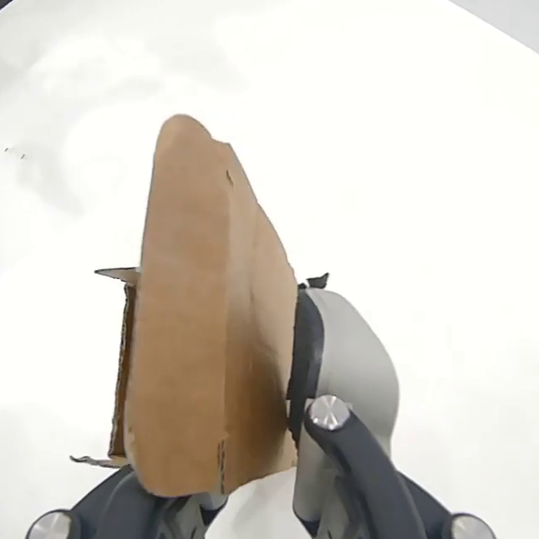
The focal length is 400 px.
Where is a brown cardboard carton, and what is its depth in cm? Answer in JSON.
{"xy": [200, 414], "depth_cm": 7.4}
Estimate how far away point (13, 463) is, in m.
0.259
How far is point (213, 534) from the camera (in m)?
0.223
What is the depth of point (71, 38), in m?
0.366
